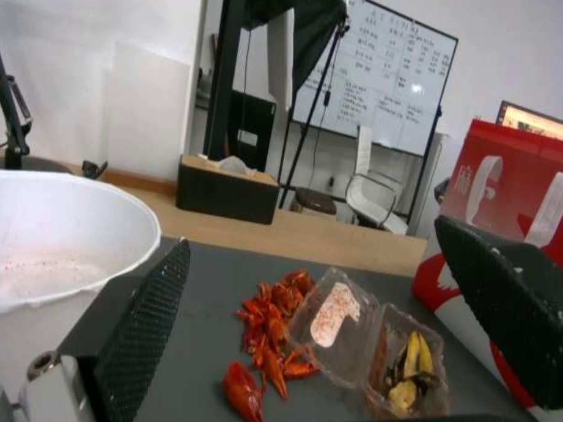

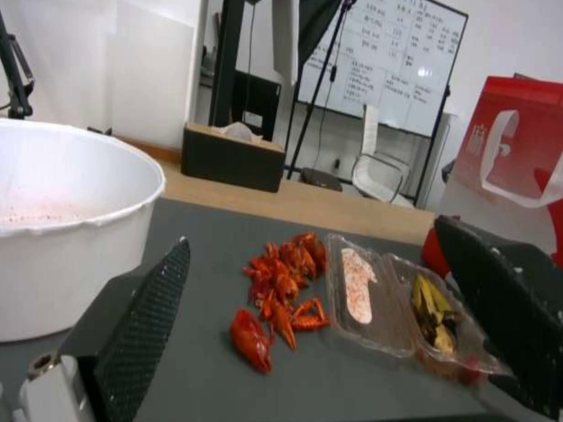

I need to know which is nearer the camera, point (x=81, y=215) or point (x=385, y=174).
Point (x=81, y=215)
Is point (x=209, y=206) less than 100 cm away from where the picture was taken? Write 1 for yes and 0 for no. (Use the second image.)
1
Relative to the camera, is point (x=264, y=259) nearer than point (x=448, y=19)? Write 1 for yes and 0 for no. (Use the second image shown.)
1
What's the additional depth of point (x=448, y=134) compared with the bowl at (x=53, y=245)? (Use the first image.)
269 cm
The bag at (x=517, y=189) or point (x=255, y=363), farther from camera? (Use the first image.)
The bag at (x=517, y=189)
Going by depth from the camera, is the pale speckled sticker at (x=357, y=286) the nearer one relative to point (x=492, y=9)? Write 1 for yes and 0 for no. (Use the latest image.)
1
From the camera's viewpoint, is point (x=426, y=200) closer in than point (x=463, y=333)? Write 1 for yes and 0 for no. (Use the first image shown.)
0
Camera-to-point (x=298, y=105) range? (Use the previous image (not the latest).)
260 cm
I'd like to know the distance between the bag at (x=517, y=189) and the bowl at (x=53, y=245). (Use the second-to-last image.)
67 cm
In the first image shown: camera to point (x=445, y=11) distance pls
272 cm
